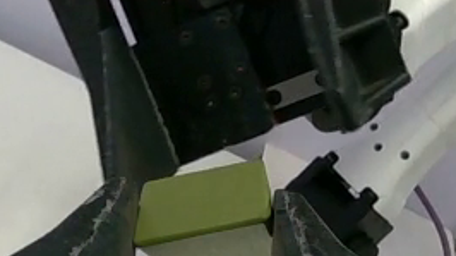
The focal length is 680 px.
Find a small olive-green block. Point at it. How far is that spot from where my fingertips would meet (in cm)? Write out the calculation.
Where the fingertips would meet: at (202, 203), depth ≈ 14.9 cm
Small olive-green block: at (201, 203), depth ≈ 14.6 cm
Ahead = object depth − fingertip depth = 14.6 − 14.9 = -0.3 cm
Right of the fingertips ≈ 0.0 cm
Down from the fingertips ≈ 0.0 cm
Distance = √(ahead² + right² + down²) = √((-0.3)² + 0.0² + 0.0²) = 0.3 cm
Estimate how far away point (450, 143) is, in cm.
53.0
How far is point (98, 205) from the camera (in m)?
0.130
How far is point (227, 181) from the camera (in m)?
0.150
